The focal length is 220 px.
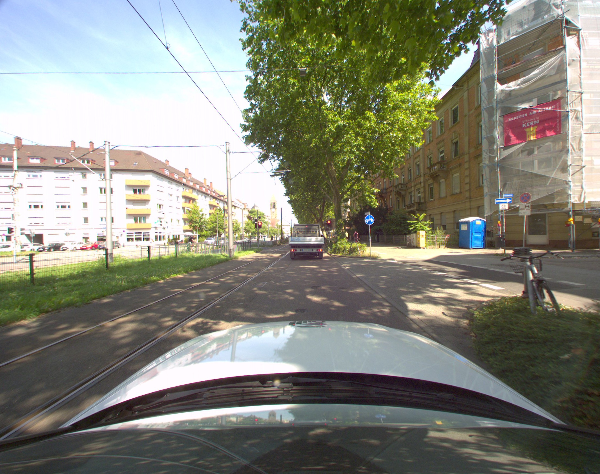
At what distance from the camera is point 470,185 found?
66.9ft

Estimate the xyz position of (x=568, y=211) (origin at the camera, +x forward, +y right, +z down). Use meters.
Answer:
(13.37, 15.77, -1.44)

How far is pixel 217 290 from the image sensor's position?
6.35 m

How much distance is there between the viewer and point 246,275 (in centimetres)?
855

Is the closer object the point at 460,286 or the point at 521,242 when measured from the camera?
the point at 460,286

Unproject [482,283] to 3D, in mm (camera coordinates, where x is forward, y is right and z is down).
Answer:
(6258, 4979, 1313)

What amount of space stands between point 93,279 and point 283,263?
7898 millimetres

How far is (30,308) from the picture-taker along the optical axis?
4.79 meters

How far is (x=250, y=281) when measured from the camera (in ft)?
24.7

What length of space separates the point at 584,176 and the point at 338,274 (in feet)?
55.0

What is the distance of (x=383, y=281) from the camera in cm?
696

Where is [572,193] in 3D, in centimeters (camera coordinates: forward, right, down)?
(1460, 1746, -270)

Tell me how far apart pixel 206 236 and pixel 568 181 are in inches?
2449

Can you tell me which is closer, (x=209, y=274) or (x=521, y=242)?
(x=209, y=274)

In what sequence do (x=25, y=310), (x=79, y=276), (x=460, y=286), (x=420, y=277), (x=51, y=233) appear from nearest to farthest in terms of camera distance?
(x=25, y=310), (x=460, y=286), (x=420, y=277), (x=79, y=276), (x=51, y=233)

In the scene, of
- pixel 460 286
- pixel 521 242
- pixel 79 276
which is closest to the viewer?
pixel 460 286

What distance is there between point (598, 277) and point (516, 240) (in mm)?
12576

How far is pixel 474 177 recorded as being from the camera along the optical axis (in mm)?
19964

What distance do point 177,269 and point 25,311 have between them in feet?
17.2

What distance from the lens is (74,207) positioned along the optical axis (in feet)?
141

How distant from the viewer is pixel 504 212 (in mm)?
15040

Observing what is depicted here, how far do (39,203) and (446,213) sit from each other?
6758 cm

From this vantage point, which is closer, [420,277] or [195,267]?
[420,277]
